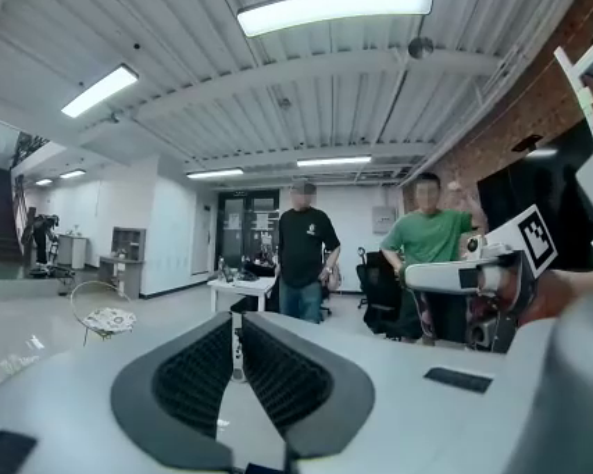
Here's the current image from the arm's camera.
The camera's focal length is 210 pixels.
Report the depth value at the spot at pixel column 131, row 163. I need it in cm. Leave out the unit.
321.6
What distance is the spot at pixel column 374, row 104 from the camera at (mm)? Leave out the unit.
2398
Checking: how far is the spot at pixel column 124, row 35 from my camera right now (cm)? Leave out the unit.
86.2
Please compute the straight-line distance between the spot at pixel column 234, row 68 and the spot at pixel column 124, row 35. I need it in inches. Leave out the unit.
43.0
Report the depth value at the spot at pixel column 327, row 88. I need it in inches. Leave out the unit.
81.3
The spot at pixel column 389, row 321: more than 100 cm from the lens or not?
yes
